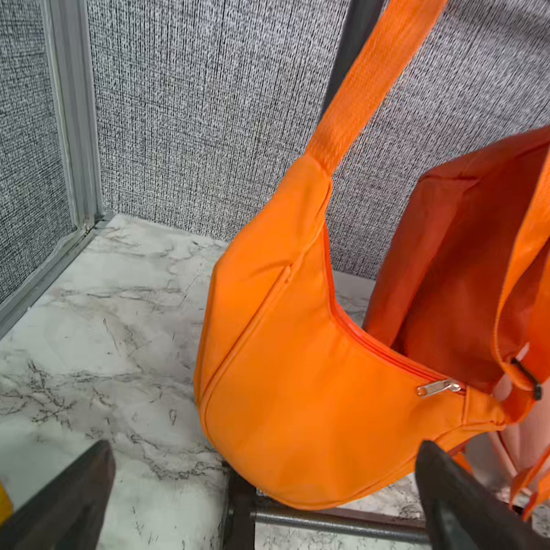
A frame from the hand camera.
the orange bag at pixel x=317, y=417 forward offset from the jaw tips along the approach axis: 0.120 m
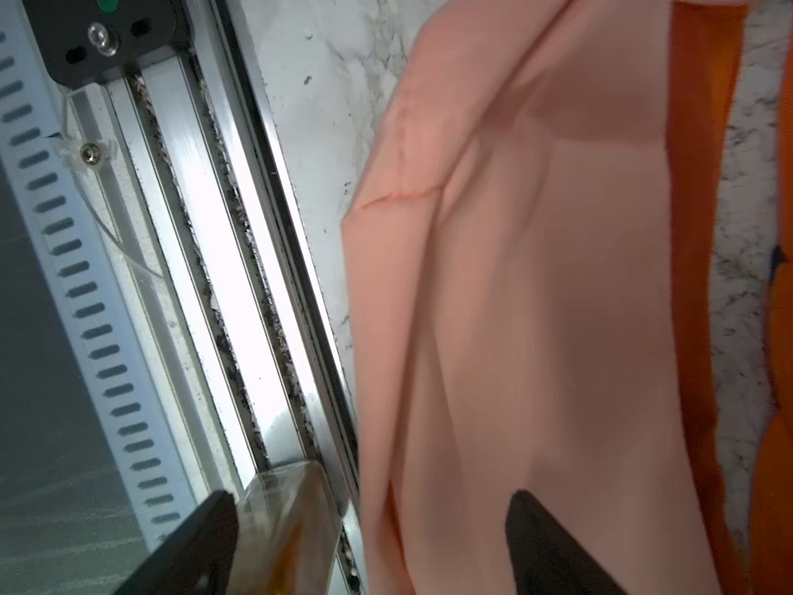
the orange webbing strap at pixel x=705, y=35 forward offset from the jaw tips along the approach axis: 0.122 m
